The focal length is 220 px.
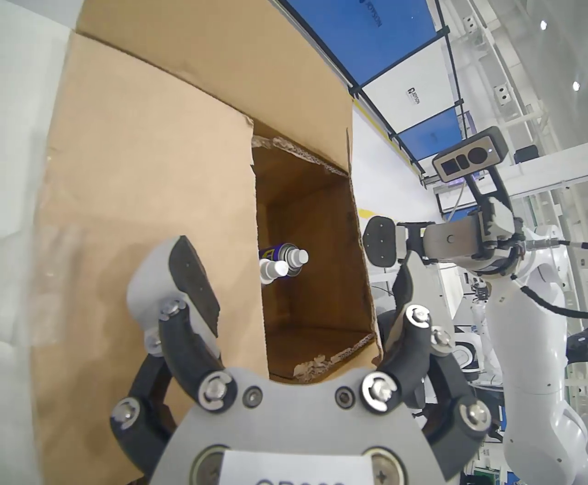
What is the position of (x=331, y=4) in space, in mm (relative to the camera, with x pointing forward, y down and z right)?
(1823, -2148, 299)

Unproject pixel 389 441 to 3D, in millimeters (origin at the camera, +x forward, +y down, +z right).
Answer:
(50, 48, 22)

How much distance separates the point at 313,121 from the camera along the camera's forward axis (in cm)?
25.6

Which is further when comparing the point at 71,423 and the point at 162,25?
the point at 162,25

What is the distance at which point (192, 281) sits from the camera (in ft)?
0.315

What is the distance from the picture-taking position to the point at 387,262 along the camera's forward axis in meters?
0.243

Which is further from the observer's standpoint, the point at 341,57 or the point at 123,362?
the point at 341,57

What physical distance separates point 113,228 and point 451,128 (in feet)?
15.606

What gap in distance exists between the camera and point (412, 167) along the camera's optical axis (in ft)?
14.420

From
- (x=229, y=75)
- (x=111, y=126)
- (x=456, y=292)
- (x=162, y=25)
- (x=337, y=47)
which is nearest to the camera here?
(x=111, y=126)

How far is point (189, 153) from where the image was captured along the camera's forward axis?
13.9 cm

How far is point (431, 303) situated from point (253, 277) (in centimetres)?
11.4

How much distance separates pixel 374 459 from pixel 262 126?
0.231m

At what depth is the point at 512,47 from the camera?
12.387 ft

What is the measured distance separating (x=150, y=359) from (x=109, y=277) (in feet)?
0.157

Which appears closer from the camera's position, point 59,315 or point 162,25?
point 59,315

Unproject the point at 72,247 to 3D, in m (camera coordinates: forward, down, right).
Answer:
(0.089, 0.002, -0.098)

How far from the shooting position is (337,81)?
0.966 ft

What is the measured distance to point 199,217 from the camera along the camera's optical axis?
0.138 m

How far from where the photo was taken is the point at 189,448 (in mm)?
48

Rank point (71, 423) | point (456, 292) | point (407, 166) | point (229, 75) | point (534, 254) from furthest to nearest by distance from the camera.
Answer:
point (407, 166)
point (456, 292)
point (534, 254)
point (229, 75)
point (71, 423)

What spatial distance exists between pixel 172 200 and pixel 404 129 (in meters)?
4.291

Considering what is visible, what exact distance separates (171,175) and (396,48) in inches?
127.17
